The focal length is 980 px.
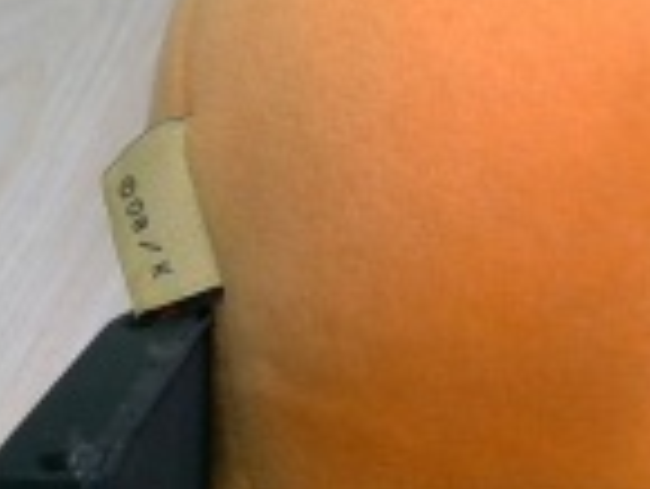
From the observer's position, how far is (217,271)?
0.087 meters

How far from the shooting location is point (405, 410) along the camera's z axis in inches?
3.00

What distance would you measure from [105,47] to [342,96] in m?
0.186

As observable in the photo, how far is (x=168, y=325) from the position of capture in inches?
3.48

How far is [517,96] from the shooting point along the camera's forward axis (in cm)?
7.5

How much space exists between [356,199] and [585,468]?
28mm

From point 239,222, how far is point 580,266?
2.9 centimetres

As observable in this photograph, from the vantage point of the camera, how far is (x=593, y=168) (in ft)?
0.241

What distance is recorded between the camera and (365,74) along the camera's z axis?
0.255ft

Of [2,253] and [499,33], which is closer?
[499,33]

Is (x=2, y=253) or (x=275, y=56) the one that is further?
(x=2, y=253)

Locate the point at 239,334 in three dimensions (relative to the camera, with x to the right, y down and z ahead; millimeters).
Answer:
(-7, 8, 85)

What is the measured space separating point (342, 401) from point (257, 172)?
20 mm

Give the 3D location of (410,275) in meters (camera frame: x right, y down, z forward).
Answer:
(0.007, 0.002, 0.075)

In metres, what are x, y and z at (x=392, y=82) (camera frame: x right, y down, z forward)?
(0.005, -0.013, 0.077)

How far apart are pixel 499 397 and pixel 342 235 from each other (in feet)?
0.058

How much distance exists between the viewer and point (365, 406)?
7.7cm

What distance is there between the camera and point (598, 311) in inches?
2.86

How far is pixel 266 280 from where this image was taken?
82mm

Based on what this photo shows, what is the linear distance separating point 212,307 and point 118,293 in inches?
4.67
